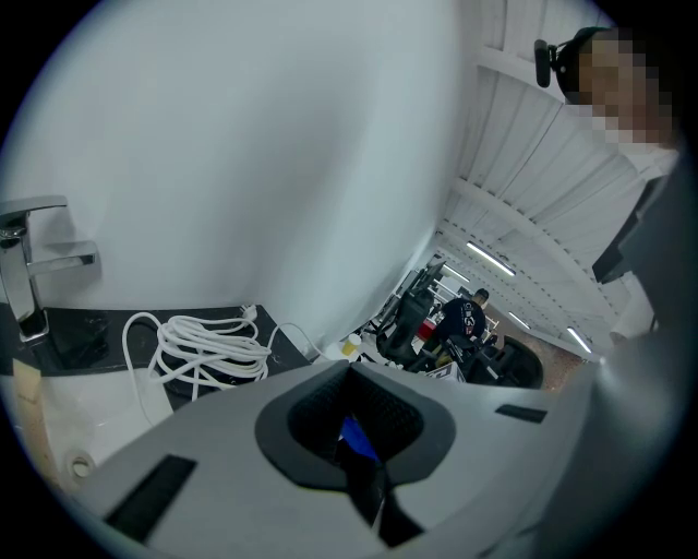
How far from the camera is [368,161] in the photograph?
25.41 inches

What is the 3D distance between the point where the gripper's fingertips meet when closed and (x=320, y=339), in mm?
1629

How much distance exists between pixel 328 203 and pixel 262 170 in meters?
0.315

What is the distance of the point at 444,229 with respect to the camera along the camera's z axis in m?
4.722

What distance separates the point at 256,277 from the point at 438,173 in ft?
7.197

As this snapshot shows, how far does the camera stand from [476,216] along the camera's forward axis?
3.396 meters

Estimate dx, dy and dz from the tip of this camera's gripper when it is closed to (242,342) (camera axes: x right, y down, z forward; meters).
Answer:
(-0.267, 0.096, 0.232)

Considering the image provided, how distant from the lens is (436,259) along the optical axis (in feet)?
11.443

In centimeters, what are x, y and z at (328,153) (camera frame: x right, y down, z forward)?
(-7.2, -43.0, 47.3)

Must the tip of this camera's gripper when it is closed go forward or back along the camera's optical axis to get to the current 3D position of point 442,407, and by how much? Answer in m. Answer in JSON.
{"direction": "back", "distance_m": 0.060}

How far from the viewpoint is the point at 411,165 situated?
1.002 metres

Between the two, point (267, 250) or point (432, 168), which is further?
point (432, 168)

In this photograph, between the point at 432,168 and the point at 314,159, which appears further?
the point at 432,168

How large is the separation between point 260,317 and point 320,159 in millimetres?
582

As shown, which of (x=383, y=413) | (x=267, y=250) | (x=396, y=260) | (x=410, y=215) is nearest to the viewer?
(x=383, y=413)

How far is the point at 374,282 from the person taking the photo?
2088 millimetres

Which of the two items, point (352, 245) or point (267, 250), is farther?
point (352, 245)

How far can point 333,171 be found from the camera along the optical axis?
540 millimetres

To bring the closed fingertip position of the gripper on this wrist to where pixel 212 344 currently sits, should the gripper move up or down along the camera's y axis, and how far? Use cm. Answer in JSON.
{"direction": "down", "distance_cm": 8.4}

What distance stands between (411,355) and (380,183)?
2.376 m

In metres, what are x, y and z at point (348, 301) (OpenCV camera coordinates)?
(-0.018, 0.216, 1.642)

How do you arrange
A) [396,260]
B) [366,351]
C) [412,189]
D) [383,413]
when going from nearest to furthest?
1. [383,413]
2. [412,189]
3. [396,260]
4. [366,351]

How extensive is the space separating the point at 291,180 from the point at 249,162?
0.480 feet

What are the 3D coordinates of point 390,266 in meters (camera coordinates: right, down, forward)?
(0.600, -0.199, 2.373)

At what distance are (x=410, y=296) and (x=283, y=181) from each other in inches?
84.99

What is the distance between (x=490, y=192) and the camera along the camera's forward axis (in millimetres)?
2433

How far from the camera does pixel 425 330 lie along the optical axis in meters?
3.415
